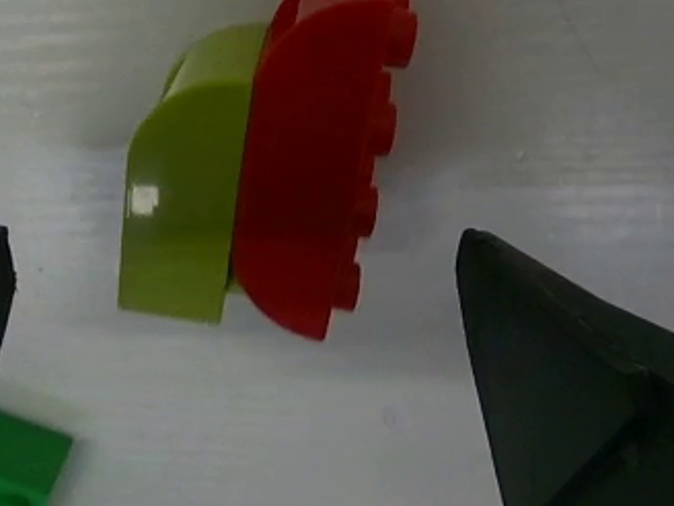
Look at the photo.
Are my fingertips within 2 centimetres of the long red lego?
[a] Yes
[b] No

b

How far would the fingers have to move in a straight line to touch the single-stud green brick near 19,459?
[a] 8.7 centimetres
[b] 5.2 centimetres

a

